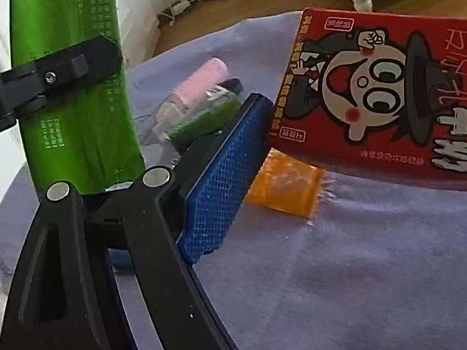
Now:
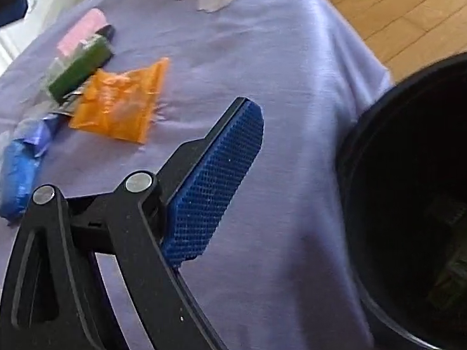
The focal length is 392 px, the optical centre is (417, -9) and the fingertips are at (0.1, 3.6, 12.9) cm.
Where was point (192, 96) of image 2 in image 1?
[365, 178]
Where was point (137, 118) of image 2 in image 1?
[303, 193]
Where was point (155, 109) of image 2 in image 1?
[322, 185]
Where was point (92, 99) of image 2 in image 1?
[261, 173]
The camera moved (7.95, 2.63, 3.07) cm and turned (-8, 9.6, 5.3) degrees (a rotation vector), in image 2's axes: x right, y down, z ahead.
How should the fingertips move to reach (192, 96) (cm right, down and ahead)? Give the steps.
Same point in image 1: (365, 178)
Lens distortion: too large to triangulate
Depth by eye ≈ 21.3 cm
Right of the camera ≈ -14.3 cm
Down from the camera ≈ 6.7 cm
From the fingertips = (right, down, depth) − fingertips = (-14.3, 6.7, 21.3) − (0.1, 3.6, 12.9) = (-14.4, 3.1, 8.4) cm
Is that point where the fingertips would close? no
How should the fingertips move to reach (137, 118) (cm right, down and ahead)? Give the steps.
Same point in image 1: (303, 193)
Lens distortion: too large to triangulate
Depth by eye ≈ 19.3 cm
Right of the camera ≈ -17.9 cm
Down from the camera ≈ 8.2 cm
From the fingertips = (right, down, depth) − fingertips = (-17.9, 8.2, 19.3) − (0.1, 3.6, 12.9) = (-18.0, 4.6, 6.4) cm
Is that point where the fingertips would close? no
